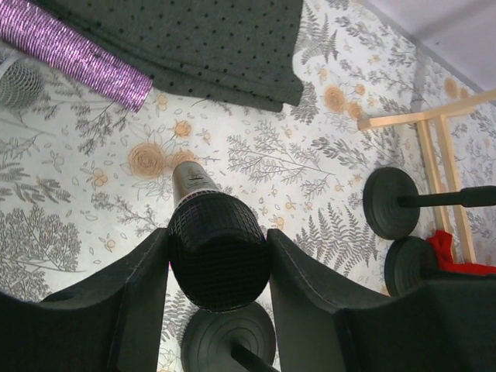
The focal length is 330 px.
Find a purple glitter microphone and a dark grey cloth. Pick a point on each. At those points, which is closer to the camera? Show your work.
Purple glitter microphone: at (11, 18), depth ≈ 27.9 cm
Dark grey cloth: at (211, 46), depth ≈ 38.5 cm
Comparison: 27.9 < 38.5
Answer: purple glitter microphone
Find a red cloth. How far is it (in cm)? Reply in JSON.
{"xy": [440, 240], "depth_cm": 52.6}
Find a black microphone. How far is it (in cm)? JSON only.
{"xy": [218, 252], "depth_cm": 12.3}
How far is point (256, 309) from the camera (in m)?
0.381
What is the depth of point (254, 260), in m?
0.126
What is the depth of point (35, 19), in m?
0.288
